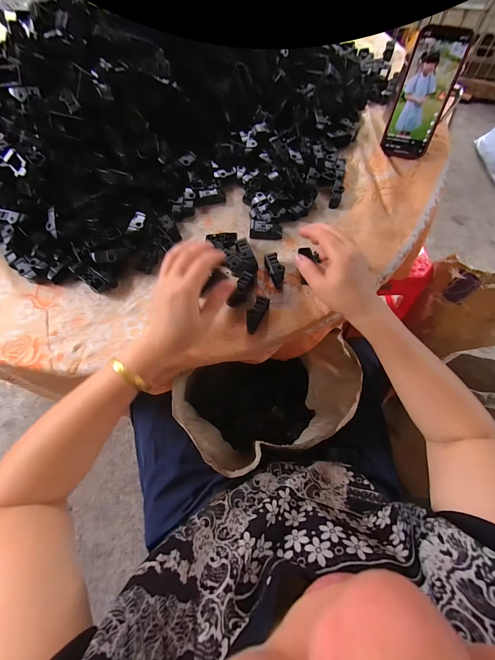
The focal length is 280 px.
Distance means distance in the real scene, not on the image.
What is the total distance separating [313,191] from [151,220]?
0.250 metres

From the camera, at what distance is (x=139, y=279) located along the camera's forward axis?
15.44 inches

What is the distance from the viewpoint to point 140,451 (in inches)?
21.66

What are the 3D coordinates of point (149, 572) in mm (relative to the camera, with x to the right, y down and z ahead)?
(-80, 196, 224)

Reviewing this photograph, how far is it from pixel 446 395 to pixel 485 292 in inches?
15.40

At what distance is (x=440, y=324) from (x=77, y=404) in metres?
0.774

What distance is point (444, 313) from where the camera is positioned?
66.1 cm

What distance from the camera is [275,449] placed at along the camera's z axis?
45.4cm

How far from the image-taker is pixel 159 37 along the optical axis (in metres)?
0.399

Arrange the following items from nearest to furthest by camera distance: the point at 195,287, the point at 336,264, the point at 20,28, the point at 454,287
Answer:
the point at 195,287
the point at 336,264
the point at 20,28
the point at 454,287

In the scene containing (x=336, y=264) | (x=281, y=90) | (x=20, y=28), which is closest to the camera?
(x=336, y=264)

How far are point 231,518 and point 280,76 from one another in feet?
2.135

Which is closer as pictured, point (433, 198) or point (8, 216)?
point (8, 216)

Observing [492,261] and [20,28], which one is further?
[492,261]

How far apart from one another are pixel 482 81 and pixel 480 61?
0.081 meters

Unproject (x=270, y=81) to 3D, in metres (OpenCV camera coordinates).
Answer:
(0.037, -0.411, 0.459)

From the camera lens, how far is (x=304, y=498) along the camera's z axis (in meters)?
0.345

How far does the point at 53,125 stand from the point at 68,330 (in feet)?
0.882

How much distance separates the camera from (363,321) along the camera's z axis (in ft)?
1.082

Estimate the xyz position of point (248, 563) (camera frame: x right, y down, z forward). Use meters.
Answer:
(0.001, 0.216, 0.256)

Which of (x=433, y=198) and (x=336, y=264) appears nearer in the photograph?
(x=336, y=264)

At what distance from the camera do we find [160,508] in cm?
47.3

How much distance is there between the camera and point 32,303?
0.379 meters
